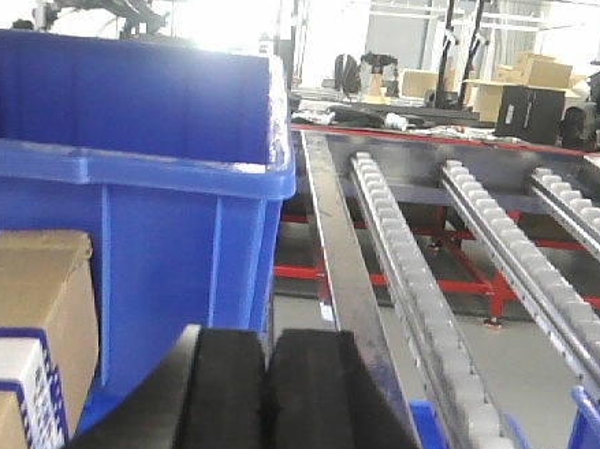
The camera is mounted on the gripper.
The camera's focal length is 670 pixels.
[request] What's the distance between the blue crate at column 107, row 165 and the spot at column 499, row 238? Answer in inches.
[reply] 23.6
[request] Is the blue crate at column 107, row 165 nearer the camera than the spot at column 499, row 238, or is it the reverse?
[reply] blue crate at column 107, row 165
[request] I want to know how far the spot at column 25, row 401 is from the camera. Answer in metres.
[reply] 0.301
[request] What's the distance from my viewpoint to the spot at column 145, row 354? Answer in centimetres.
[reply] 43.5
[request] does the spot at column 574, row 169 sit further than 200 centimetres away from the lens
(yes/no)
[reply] no
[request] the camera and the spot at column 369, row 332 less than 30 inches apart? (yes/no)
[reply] yes
